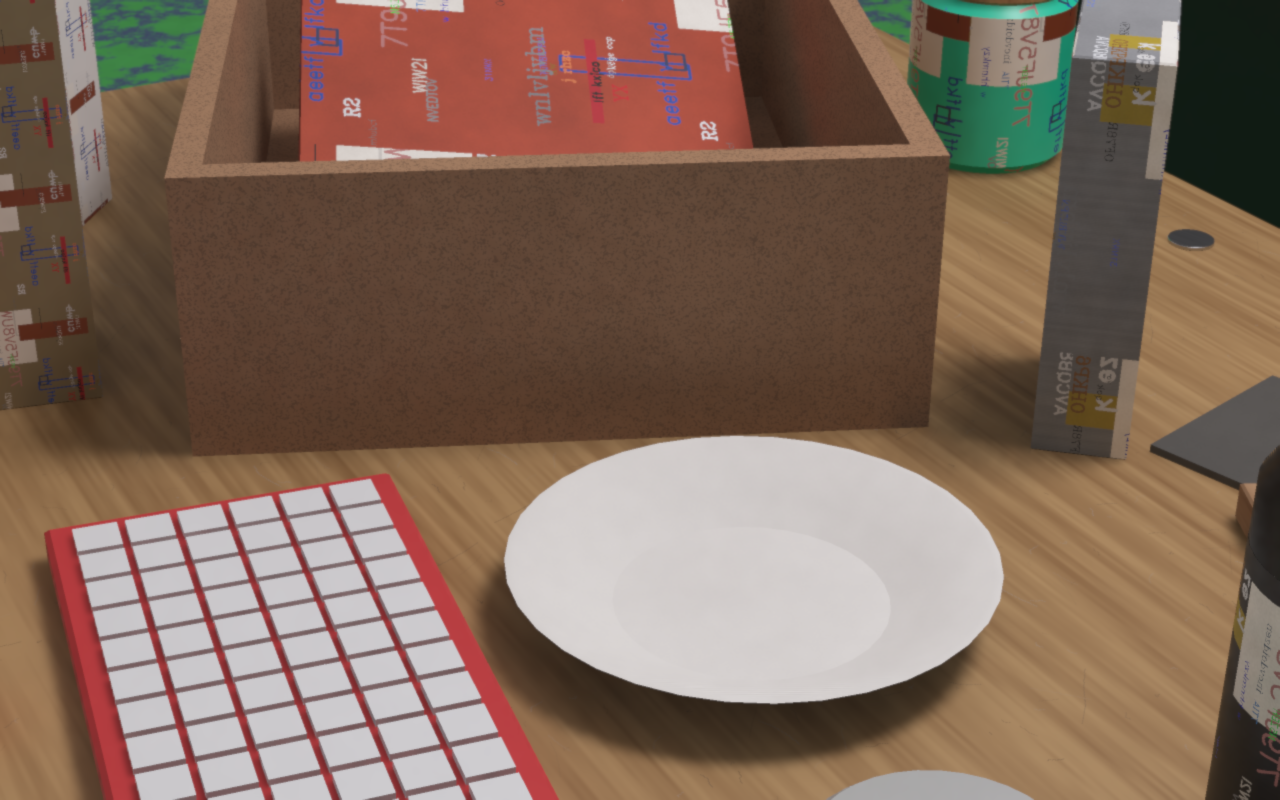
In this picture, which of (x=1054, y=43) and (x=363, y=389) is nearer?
(x=363, y=389)

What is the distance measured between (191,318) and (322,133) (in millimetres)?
211

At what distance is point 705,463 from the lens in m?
0.84

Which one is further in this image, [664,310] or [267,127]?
[267,127]

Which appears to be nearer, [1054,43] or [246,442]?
[246,442]

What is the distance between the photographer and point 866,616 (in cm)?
77.0

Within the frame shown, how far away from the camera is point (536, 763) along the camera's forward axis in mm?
678

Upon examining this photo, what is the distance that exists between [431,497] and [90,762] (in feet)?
0.63

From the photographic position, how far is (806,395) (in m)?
0.89

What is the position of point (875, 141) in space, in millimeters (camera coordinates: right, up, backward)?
(100, 109, -923)

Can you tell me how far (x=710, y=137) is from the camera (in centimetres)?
107.9

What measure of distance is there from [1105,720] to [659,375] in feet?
0.80

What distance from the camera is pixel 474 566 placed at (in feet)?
2.64

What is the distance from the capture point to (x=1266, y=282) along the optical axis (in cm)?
102.9

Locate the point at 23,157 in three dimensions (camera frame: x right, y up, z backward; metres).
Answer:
(-0.243, 0.096, -0.861)

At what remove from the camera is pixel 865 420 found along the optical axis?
89.7cm

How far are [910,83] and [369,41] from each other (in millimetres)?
287
